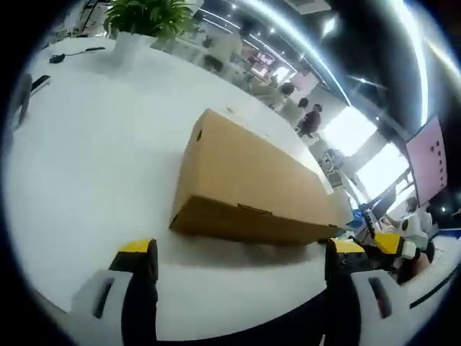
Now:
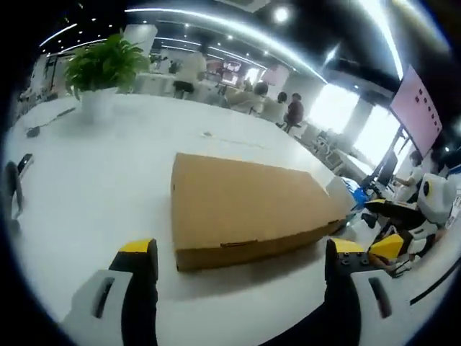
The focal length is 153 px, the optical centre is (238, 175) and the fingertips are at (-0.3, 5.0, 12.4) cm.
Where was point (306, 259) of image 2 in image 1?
[300, 256]
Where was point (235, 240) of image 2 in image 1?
[250, 205]
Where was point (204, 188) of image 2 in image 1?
[228, 147]
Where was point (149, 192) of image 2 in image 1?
[161, 144]
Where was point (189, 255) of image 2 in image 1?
[197, 209]
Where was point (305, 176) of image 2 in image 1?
[314, 177]
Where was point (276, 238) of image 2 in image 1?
[287, 218]
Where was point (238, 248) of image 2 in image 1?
[251, 216]
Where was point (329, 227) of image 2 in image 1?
[327, 230]
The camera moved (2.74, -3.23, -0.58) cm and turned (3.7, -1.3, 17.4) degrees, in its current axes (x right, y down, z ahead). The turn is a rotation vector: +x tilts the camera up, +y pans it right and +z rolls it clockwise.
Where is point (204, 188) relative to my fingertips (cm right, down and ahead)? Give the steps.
Same point in image 1: (228, 147)
Lens distortion: small
Corrected for the turn = (228, 147) rotated by (-3.7, 1.3, -17.4) degrees = (225, 161)
Parallax in y = 161 - 188 = -27 px
Pixels from centre = 161 - 175 = -14 px
Depth = (focal length × move down - pixels from centre × move ahead) / parallax = (153 × (-3.23) - (-14) × (-0.58)) / (-27) = (-494.19 - 8.12) / (-27) = -502.31 / (-27) = 18.6 cm
Right of the camera ≈ -4.3 cm
Down from the camera ≈ 1.6 cm
Offset = (right, down, depth) - fingertips = (-4.3, 1.6, 18.6) - (-0.3, 5.0, 12.4) = (-4.0, -3.4, 6.2) cm
Would closing now pinch that exact spot? no
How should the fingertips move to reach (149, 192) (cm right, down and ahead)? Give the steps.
Same point in image 1: (161, 144)
Lens distortion: too large to triangulate
Depth by eye ≈ 25.3 cm
Right of the camera ≈ -16.9 cm
Down from the camera ≈ 3.1 cm
Offset = (right, down, depth) - fingertips = (-16.9, 3.1, 25.3) - (-0.3, 5.0, 12.4) = (-16.6, -1.9, 12.9) cm
Would closing now pinch that exact spot? no
